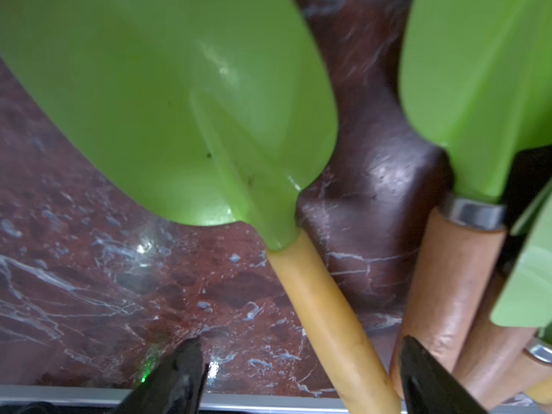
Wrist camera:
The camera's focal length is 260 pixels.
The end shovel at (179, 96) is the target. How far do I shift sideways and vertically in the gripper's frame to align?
left: 34 mm / up: 81 mm
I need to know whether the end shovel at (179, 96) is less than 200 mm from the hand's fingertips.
yes
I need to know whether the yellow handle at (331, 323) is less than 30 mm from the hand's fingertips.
yes
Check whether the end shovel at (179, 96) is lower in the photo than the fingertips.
no
